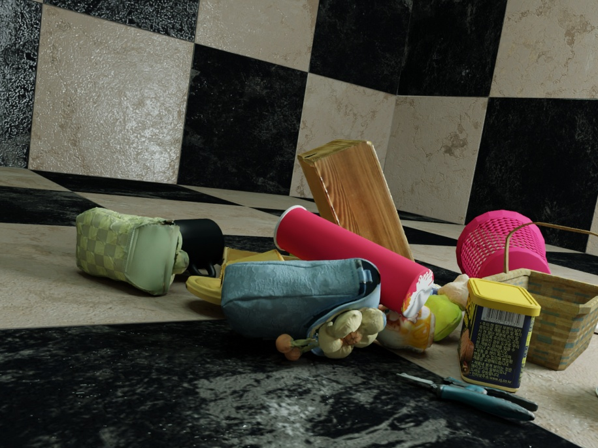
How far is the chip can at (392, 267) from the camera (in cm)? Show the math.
Edges: (279, 220), (428, 298)
True size parallel to the image plane ≈ 22.4 cm
Apparent size = √((428 - 279)² + (298 - 220)²) = 168 px
Focal length ≈ 600 px
Distance from the camera = focal length × true size / apparent size = 600 × 22.4 / 168 = 80.0 cm
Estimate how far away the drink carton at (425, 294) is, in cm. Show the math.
Edges: (381, 306), (440, 285)
True size parallel to the image plane ≈ 11.2 cm
Apparent size = √((440 - 381)² + (306 - 285)²) = 63 px
Distance from the camera = focal length × true size / apparent size = 600 × 11.2 / 63 = 106.7 cm
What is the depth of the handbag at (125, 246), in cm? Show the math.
Edges: (76, 241), (189, 261)
True size parallel to the image plane ≈ 17.6 cm
Apparent size = √((189 - 76)² + (261 - 241)²) = 115 px
Distance from the camera = focal length × true size / apparent size = 600 × 17.6 / 115 = 91.8 cm
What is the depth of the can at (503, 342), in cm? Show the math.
Edges: (507, 283), (484, 386)
True size parallel to the image plane ≈ 13.1 cm
Apparent size = √((507 - 484)² + (386 - 283)²) = 106 px
Distance from the camera = focal length × true size / apparent size = 600 × 13.1 / 106 = 74.2 cm
